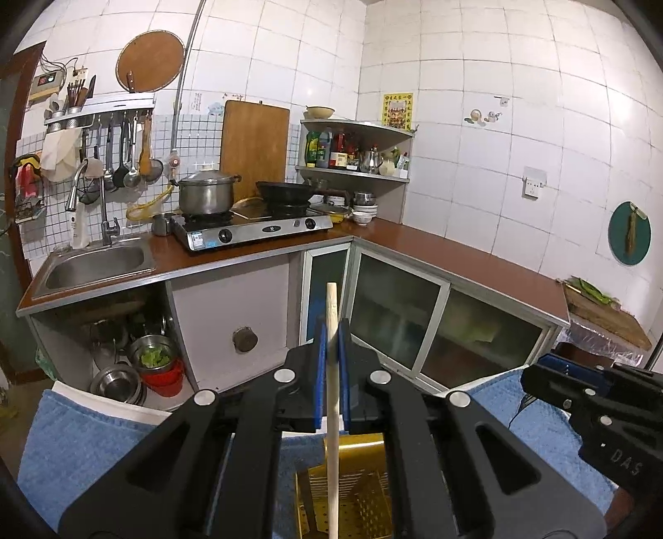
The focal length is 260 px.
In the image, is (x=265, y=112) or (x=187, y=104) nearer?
(x=187, y=104)

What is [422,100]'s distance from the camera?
138.4 centimetres

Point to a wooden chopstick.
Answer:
(333,398)

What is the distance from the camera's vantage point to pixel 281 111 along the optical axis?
134.2cm

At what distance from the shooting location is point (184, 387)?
0.927m

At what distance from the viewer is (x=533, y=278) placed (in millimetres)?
1005

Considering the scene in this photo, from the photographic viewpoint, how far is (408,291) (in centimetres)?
115.1

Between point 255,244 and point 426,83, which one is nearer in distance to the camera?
point 255,244

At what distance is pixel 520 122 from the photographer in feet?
3.231

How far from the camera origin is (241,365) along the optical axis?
3.769 ft

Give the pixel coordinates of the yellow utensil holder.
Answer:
(352,497)

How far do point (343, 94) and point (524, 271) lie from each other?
170.9cm

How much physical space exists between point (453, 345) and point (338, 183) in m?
1.299

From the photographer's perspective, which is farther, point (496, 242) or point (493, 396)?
point (496, 242)

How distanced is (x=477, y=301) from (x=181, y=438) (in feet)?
3.581

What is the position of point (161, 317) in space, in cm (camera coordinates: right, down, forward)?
(-82.5, 25.8, 103.1)

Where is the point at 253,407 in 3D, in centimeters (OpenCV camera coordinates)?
(-2.3, 4.2, 6.4)

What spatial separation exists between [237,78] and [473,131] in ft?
4.606

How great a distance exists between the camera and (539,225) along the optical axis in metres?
1.062
